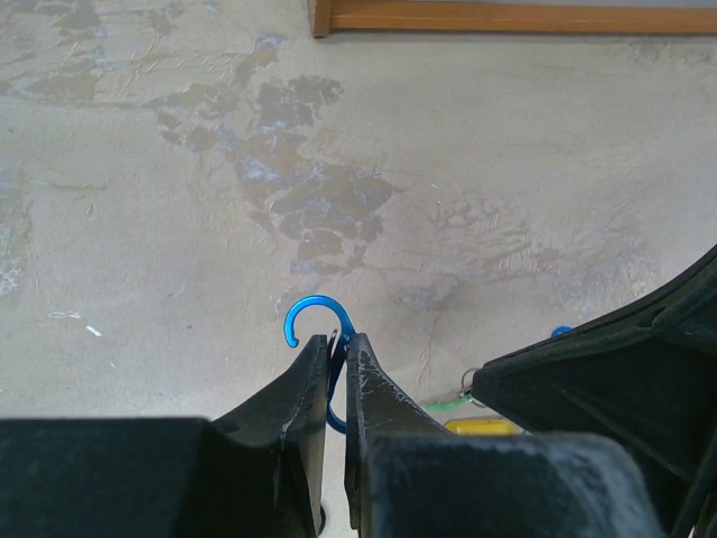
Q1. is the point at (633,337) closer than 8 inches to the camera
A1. yes

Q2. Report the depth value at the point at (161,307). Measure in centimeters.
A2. about 26.0 centimeters

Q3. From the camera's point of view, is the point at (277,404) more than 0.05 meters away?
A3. yes

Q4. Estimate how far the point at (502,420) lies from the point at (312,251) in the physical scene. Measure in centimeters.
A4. about 16.2 centimeters

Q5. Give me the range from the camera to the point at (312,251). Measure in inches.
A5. about 11.1 inches

